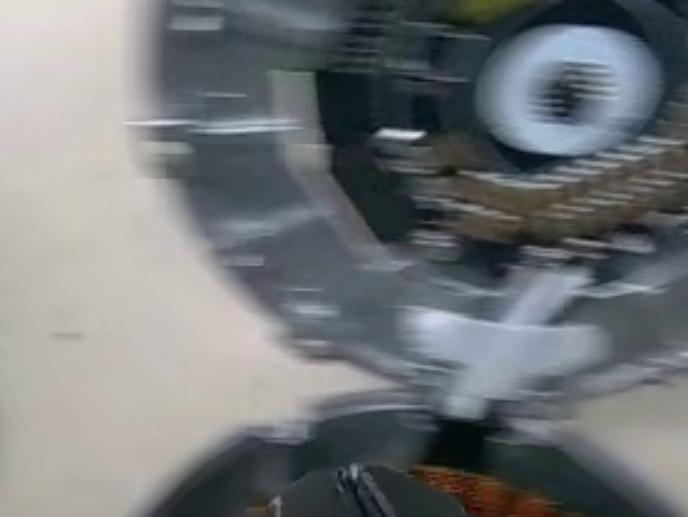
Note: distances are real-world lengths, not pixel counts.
range point <182, 137> to point <411, 264>: 3.4 centimeters
camera range to point <411, 264>: 13.1 centimeters
point <291, 45> range from camera: 11.3 centimeters
point <291, 45> to point <460, 137> straight line: 2.4 centimeters
point <460, 137> distance from lens: 12.3 centimeters
point <381, 110> depth value: 12.0 centimeters
camera range to point <465, 170>: 12.5 centimeters
